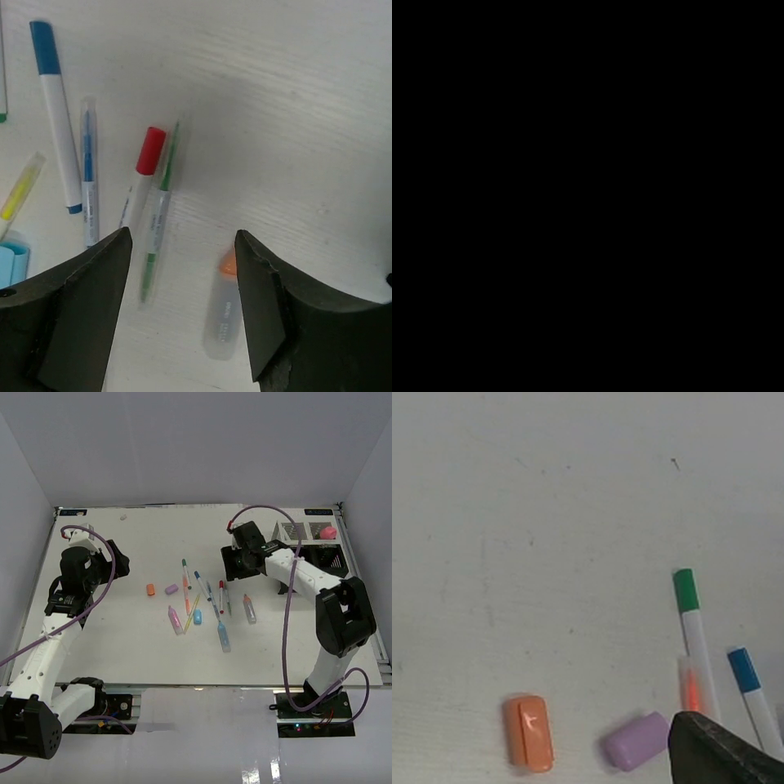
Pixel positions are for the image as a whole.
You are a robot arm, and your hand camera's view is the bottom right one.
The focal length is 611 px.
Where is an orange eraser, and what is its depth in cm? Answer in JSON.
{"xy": [528, 733], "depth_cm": 35.2}
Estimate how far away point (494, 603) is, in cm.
37.9
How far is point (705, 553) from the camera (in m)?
0.443
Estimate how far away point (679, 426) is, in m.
0.464
